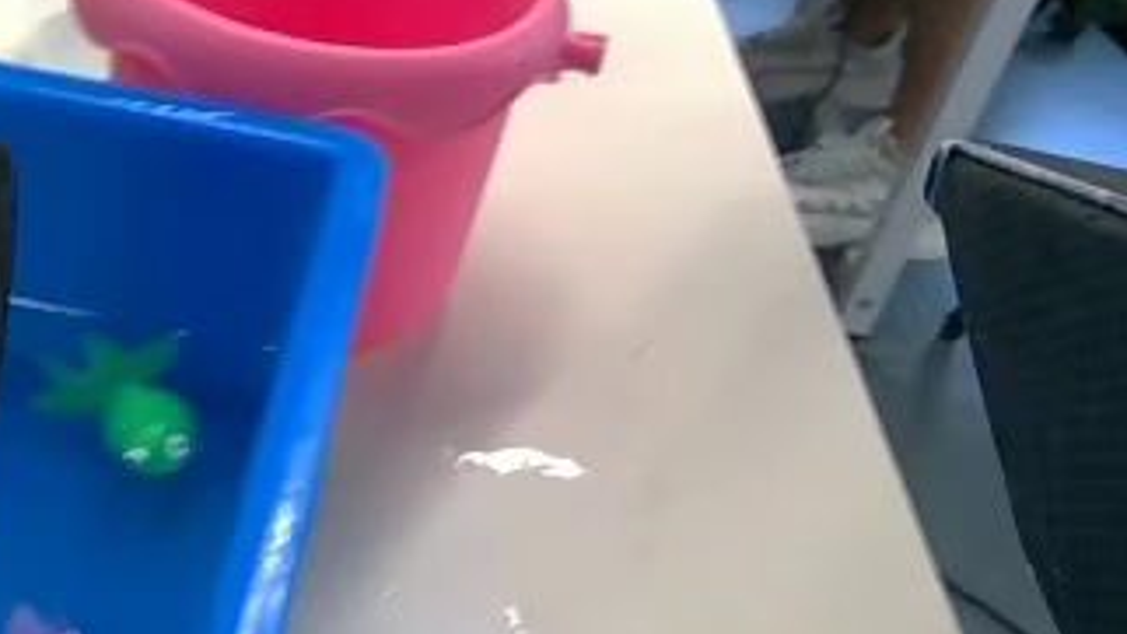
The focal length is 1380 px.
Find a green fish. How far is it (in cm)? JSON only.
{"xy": [117, 387], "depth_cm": 29.6}
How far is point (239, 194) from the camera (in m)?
0.281
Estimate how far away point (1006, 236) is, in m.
0.089
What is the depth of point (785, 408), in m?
0.363
